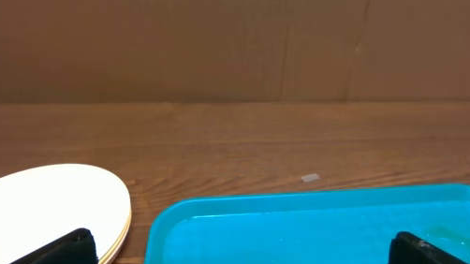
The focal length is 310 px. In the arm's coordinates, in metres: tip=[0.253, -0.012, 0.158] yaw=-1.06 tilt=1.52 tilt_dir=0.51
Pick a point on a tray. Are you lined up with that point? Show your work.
Tray: pixel (316, 250)
Spot straight below the gripper: below the image
Gap right in the image: about 0.082 m
Gap up in the image: about 0.141 m
Image right, in the arm's axes = (cos(yaw), sin(yaw)) = (cos(-1.06), sin(-1.06)) = (0.489, -0.872)
Image up, in the arm's axes = (-sin(yaw), cos(yaw)) = (0.872, 0.489)
Move = gap right * image right + gap up * image up = 0.082 * (0.489, -0.872) + 0.141 * (0.872, 0.489) = (0.163, -0.003) m
Target = tip + move = (0.253, -0.012) + (0.163, -0.003) = (0.416, -0.015) m
Length of the move = sqrt(0.163^2 + (-0.003)^2) = 0.163 m
Lined up (within 0.02 m)? 0.163 >= 0.02, so no
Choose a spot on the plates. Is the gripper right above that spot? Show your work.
Plates: pixel (31, 206)
Spot straight below the gripper: below the image
Gap right in the image: about -0.221 m
Gap up in the image: about 0.181 m
Image right, in the arm's axes = (cos(yaw), sin(yaw)) = (cos(-1.06), sin(-1.06)) = (0.489, -0.872)
Image up, in the arm's axes = (-sin(yaw), cos(yaw)) = (0.872, 0.489)
Move = gap right * image right + gap up * image up = -0.221 * (0.489, -0.872) + 0.181 * (0.872, 0.489) = (0.050, 0.281) m
Target = tip + move = (0.253, -0.012) + (0.050, 0.281) = (0.303, 0.269) m
Length of the move = sqrt(0.050^2 + 0.281^2) = 0.285 m
Lined up (within 0.02 m)? 0.285 >= 0.02, so no
